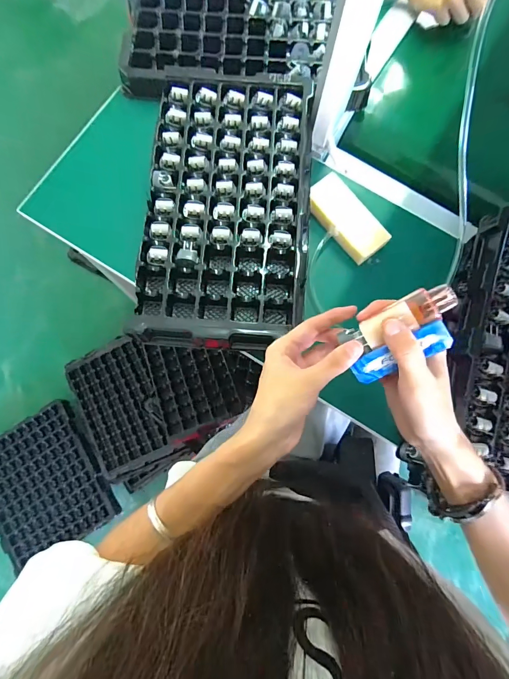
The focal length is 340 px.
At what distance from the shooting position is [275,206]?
42.3 cm

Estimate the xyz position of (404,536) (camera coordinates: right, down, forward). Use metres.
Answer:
(0.199, 0.260, 0.451)

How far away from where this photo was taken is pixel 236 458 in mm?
279

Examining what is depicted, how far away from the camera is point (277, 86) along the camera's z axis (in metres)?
0.445

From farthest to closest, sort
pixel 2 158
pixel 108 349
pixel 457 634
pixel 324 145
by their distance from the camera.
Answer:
1. pixel 2 158
2. pixel 108 349
3. pixel 324 145
4. pixel 457 634

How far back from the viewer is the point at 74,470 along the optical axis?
1.035 metres

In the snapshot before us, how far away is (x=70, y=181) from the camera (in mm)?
506

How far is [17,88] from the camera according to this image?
159.0cm

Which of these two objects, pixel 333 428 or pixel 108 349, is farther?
pixel 108 349

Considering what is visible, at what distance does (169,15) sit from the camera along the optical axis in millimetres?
505

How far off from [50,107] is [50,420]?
1.363m

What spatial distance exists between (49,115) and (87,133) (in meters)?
1.352

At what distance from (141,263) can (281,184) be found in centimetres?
20.0

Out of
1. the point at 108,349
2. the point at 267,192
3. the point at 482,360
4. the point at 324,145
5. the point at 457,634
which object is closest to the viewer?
the point at 457,634

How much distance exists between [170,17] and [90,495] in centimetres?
113.2

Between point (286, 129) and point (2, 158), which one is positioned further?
point (2, 158)

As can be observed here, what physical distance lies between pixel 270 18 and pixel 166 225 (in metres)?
0.370

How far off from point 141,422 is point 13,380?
51.3cm

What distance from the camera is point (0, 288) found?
1239mm

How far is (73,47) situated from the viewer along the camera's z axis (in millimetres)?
1568

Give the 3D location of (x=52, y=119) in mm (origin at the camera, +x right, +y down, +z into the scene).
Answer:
(-875, -951, 1475)

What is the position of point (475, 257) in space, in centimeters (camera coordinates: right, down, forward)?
(28.5, -10.6, 43.9)

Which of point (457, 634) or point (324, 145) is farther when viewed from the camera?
point (324, 145)
